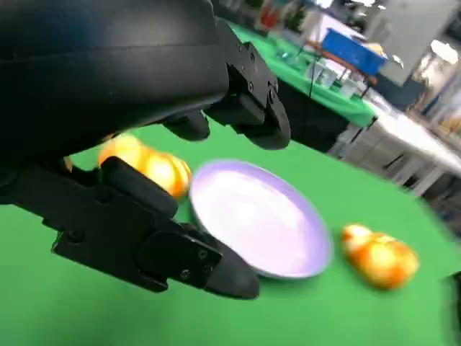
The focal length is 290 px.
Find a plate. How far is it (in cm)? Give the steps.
Location: (243, 205)
Edge pixels: (200, 169), (324, 269)
Span in the image = sqrt((324 - 200)**2 + (269 - 169)**2) = 159 px
Physical span ~ 19.3 cm
Depth = focal length * physical span / span in the image = 290 * 19.3 / 159 = 35.2 cm
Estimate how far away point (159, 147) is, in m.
0.416
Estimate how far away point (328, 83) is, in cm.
97.9
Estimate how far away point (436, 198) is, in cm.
271.6
